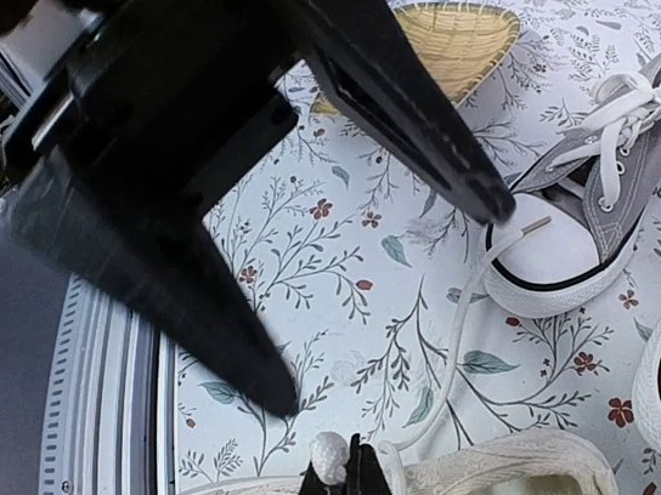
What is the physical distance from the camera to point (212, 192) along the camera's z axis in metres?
0.128

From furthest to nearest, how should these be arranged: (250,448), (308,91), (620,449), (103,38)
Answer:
(308,91) > (250,448) > (620,449) > (103,38)

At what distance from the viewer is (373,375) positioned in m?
0.239

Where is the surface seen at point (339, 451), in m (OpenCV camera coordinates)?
(0.002, 0.046, 0.085)

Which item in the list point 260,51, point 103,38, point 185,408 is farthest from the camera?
point 185,408

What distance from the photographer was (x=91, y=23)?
9.1cm

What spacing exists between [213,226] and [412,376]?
0.226 meters

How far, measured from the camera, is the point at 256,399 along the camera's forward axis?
0.274ft

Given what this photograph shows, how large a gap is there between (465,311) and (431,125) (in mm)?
190

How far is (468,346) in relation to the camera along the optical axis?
22.8 centimetres

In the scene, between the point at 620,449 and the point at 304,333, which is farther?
the point at 304,333

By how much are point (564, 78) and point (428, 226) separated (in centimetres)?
20.7

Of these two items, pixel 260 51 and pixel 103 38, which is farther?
pixel 260 51

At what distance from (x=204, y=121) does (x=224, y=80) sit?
0.044 ft

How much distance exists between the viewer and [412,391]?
22.5 cm

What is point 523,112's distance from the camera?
12.29 inches

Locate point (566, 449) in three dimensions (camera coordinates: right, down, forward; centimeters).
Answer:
(8.9, 7.6, 12.6)

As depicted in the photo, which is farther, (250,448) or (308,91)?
(308,91)

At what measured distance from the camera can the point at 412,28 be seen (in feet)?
1.352

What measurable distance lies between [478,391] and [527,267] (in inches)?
2.90

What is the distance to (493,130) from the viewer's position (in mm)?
312

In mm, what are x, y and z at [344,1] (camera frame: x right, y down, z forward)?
(2, -47, 70)

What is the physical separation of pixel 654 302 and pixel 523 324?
86 mm
